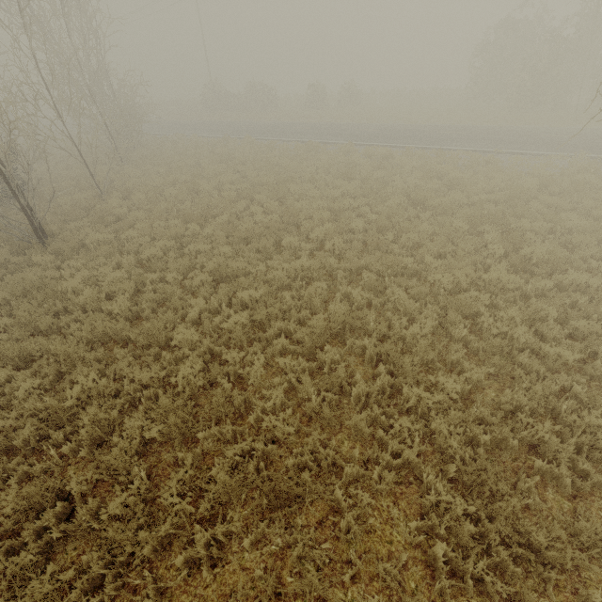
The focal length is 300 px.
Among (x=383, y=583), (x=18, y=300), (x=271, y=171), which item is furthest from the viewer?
(x=271, y=171)

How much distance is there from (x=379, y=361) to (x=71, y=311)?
767 cm

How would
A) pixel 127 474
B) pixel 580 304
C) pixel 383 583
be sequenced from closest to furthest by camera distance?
pixel 383 583, pixel 127 474, pixel 580 304

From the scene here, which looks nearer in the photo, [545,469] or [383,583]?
[383,583]

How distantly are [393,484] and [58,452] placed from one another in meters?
5.37

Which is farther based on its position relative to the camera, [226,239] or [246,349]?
[226,239]

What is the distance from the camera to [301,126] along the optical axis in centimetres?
2588

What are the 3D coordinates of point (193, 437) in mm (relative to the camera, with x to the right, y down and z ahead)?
(-1800, 2288, 5031)

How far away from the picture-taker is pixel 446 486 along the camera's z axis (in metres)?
3.92

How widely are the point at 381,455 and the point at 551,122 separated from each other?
90.8 feet

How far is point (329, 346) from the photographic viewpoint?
5914 millimetres

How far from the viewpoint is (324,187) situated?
13352 mm

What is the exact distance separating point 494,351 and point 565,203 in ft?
25.2

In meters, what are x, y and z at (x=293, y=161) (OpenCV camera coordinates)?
(-0.39, -7.66, 16.52)

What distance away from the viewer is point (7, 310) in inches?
313

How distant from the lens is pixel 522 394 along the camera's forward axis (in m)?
4.79

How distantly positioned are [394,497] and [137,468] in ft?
11.7

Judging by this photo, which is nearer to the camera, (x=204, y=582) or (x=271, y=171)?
(x=204, y=582)

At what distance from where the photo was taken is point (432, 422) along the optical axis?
14.4ft

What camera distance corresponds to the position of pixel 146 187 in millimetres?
14422

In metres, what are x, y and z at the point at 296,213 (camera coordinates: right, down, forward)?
(-0.17, -3.46, 11.84)

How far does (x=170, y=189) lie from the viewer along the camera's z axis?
13945mm
